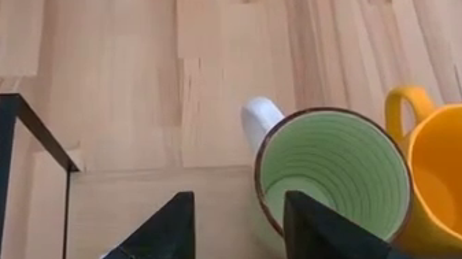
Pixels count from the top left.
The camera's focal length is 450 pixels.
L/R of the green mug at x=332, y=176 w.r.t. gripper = right
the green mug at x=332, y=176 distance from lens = 31.3 cm
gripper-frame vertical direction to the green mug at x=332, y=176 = down
